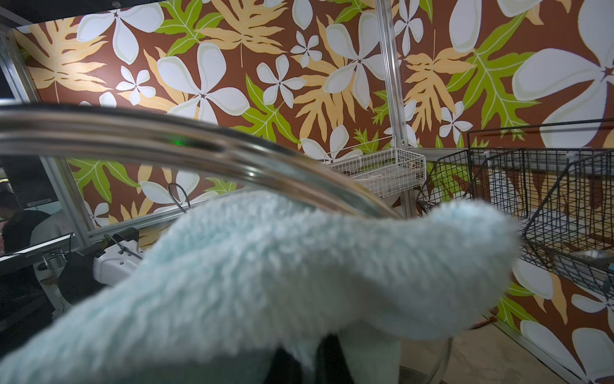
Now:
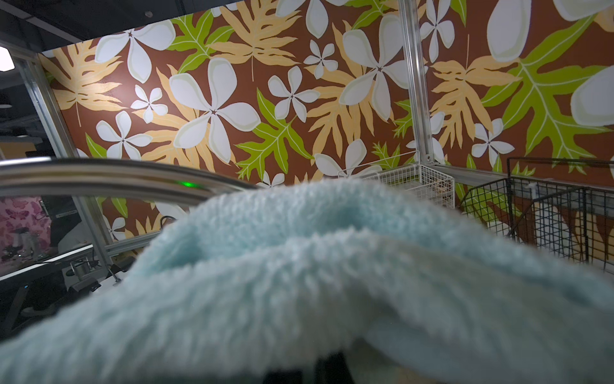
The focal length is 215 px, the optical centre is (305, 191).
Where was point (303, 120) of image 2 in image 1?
[290, 106]
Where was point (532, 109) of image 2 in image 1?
[485, 91]
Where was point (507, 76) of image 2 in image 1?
[466, 64]
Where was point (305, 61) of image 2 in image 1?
[292, 51]
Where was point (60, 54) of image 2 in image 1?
[37, 30]
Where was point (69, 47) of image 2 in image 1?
[48, 23]
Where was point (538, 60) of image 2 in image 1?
[488, 50]
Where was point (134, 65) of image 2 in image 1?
[119, 46]
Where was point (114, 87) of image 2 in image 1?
[98, 68]
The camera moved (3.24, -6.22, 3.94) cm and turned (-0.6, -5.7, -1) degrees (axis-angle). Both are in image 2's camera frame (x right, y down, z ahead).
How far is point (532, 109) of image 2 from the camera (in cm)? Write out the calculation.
Same point in image 1: (485, 91)
Lens distortion: small, but non-square pixels can throw off triangulation
Depth ≈ 37.1 cm
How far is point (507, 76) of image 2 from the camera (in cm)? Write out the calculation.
Same point in image 1: (466, 64)
Lens distortion: small, but non-square pixels can throw off triangulation
Depth ≈ 39.9 cm
